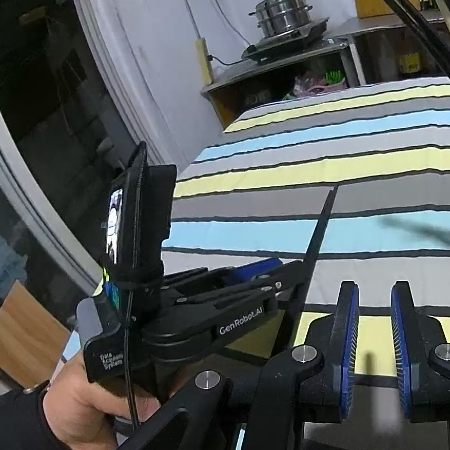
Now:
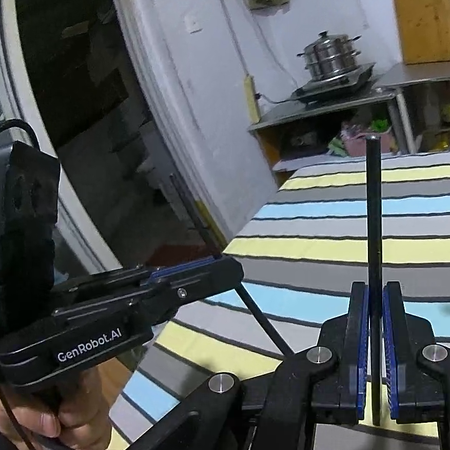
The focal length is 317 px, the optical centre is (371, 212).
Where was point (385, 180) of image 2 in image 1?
[326, 110]
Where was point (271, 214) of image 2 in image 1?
[210, 156]
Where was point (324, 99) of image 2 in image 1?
[275, 55]
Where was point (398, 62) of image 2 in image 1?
[353, 16]
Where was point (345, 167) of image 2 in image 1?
[288, 105]
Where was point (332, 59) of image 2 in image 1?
[283, 14]
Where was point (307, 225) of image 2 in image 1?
[243, 159]
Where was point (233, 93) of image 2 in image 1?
[184, 57]
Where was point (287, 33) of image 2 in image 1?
out of view
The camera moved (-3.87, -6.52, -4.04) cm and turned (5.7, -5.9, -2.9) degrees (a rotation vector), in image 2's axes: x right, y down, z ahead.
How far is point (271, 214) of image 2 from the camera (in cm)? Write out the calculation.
In image 1: (210, 156)
Lens distortion: too large to triangulate
Depth by eye ≈ 58.8 cm
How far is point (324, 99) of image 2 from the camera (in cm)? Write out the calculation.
In image 1: (275, 55)
Lens distortion: too large to triangulate
Depth by eye ≈ 131.5 cm
